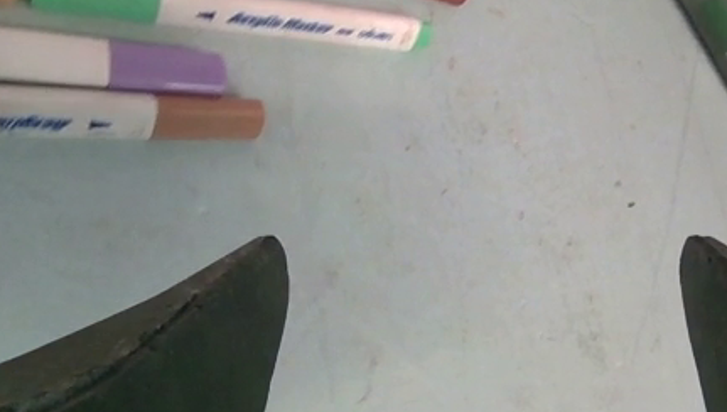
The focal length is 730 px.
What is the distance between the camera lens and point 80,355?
9.5 centimetres

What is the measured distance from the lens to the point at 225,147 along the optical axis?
0.218 meters

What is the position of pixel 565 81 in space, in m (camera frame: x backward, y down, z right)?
(-0.301, -0.053, 0.087)

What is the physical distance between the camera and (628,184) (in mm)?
305

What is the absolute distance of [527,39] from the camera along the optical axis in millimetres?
294

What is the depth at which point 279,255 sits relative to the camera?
15.3 centimetres

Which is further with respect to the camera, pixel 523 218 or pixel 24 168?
pixel 523 218

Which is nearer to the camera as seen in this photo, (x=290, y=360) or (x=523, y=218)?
(x=290, y=360)

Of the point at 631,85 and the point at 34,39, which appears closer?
the point at 34,39

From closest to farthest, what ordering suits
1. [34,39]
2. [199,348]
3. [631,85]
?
[199,348] < [34,39] < [631,85]

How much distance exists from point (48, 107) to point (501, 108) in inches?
6.19

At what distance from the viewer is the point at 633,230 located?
0.299m

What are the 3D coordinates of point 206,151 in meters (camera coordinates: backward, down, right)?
(-0.215, -0.016, -0.043)

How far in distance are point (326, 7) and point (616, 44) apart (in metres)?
0.159

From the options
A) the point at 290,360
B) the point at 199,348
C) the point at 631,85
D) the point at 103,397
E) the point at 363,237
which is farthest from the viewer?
the point at 631,85

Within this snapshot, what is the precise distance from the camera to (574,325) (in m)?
0.269

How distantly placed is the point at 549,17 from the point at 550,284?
11.8 centimetres

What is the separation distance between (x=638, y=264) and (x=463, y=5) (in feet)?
0.428

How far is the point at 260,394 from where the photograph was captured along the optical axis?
140 millimetres

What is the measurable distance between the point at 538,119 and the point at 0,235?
189 mm

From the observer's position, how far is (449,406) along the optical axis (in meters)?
0.234

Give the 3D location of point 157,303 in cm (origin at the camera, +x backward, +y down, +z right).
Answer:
(-11.5, 1.4, -3.0)

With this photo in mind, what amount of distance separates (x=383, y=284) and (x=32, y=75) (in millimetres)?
112
